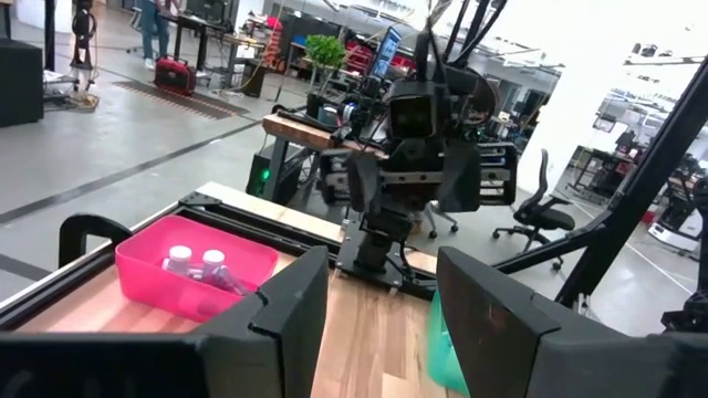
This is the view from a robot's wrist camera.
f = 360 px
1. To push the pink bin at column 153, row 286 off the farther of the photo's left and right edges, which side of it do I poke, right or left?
left
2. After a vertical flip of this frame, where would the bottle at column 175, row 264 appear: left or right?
left
